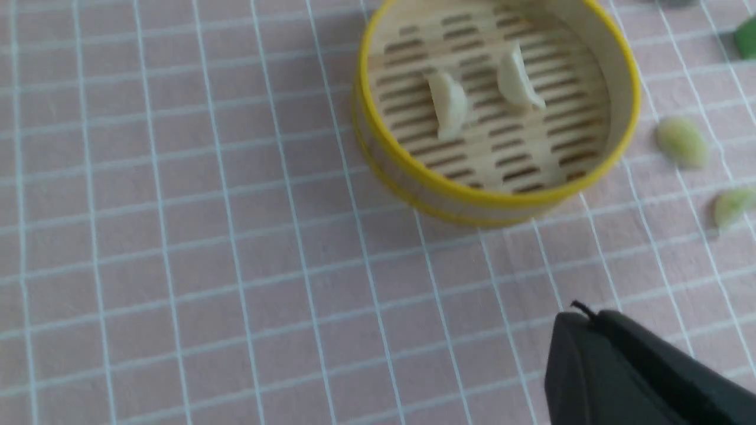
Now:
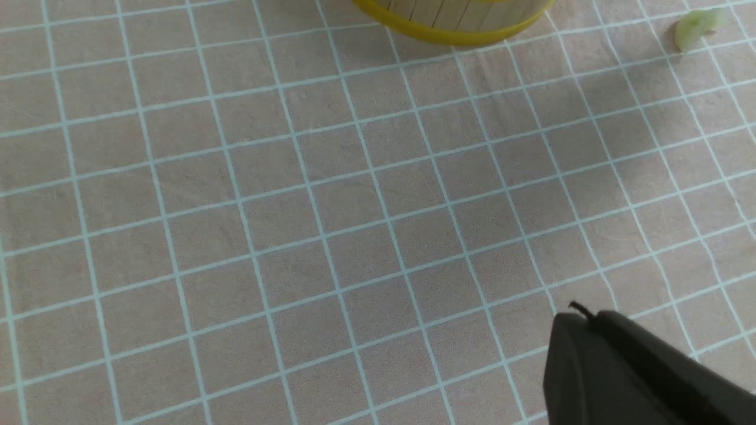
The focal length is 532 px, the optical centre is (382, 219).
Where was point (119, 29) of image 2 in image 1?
[161, 216]
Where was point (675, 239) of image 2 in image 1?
out of view
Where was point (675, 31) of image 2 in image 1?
[715, 207]
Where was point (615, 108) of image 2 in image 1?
[643, 293]
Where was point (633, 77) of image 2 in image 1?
[665, 255]
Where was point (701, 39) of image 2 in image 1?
[744, 215]
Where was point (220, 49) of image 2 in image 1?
[252, 235]
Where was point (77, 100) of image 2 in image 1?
[117, 291]
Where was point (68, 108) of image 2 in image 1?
[109, 300]
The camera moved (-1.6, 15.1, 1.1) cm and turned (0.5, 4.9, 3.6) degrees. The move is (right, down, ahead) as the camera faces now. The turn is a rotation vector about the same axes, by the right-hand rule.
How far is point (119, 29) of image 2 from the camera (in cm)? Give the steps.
Same point in image 1: (161, 216)
Lens distortion: small
Corrected for the turn = (161, 216) rotated by (-0.5, -4.9, -3.6) degrees = (106, 237)
Shift in y = 237 - 29 = 208 px
Pixels from centre = 237 - 219 = 18 px
Depth = (focal length * move down - pixels from centre * move ahead) / shift = (532 * 15.1 - 18 * 1.1) / 208 = (8033.2 - 19.8) / 208 = 8013.4 / 208 = 38.5 cm
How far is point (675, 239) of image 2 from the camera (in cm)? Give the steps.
Same point in image 1: out of view, so can't triangulate
Estimated depth: about 43.4 cm
